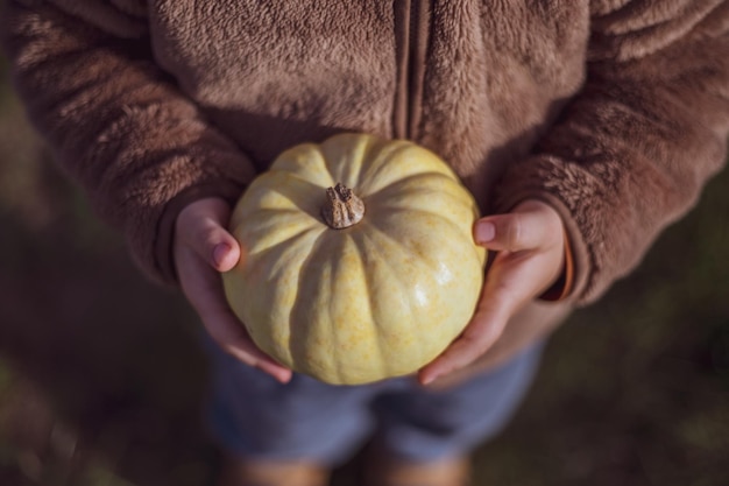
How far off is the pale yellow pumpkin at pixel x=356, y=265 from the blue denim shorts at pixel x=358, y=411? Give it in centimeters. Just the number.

35.6

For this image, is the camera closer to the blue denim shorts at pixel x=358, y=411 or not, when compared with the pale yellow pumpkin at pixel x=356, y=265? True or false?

False

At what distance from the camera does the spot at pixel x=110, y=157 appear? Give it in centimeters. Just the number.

64.3

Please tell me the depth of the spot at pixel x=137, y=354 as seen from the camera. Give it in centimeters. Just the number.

109.4

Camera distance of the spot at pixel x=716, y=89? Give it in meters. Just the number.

0.627

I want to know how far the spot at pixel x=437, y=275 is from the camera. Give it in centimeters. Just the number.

57.1

